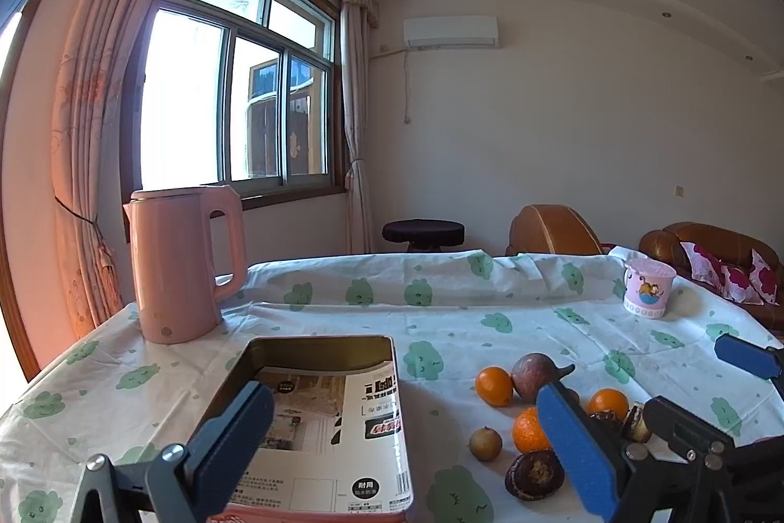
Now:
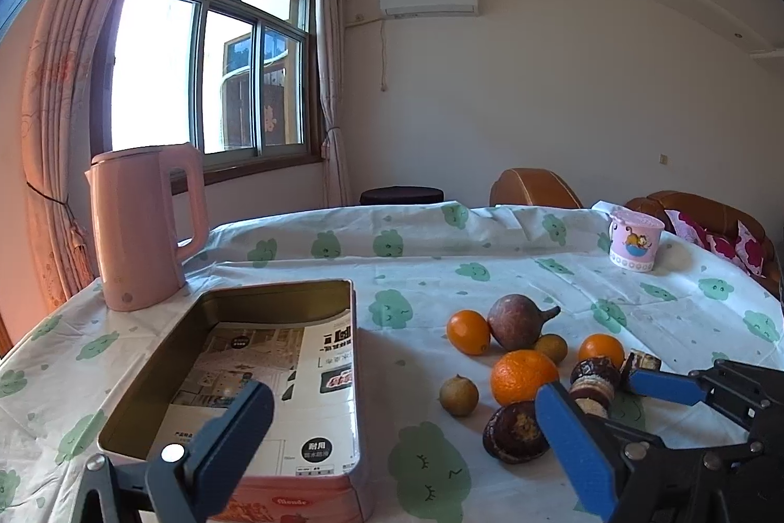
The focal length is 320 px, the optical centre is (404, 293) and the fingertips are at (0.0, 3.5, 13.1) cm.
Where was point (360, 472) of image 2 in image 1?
[413, 507]
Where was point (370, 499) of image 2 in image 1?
out of view
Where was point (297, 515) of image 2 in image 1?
out of view
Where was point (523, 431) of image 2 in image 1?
[538, 475]
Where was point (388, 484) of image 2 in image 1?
[426, 517]
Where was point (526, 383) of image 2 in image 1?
[542, 435]
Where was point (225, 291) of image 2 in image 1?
[273, 339]
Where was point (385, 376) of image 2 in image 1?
[421, 425]
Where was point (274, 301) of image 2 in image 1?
[316, 350]
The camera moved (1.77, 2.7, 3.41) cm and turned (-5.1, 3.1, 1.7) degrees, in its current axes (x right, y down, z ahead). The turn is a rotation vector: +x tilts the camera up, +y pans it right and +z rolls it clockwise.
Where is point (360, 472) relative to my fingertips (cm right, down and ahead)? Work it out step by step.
In image 1: (413, 507)
Lens distortion: too large to triangulate
Depth by eye ≈ 11.5 cm
Right of the camera ≈ -1.8 cm
Down from the camera ≈ 7.3 cm
From the fingertips = (right, down, depth) - fingertips = (-1.8, 7.3, 11.5) - (0.0, 3.5, 13.1) = (-1.8, 3.8, -1.6) cm
Between the fingers? no
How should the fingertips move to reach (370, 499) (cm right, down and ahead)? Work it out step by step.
In image 1: out of view, so can't triangulate
Depth by eye ≈ 12.7 cm
Right of the camera ≈ -1.6 cm
Down from the camera ≈ 9.7 cm
From the fingertips = (right, down, depth) - fingertips = (-1.6, 9.7, 12.7) - (0.0, 3.5, 13.1) = (-1.6, 6.2, -0.4) cm
Between the fingers? no
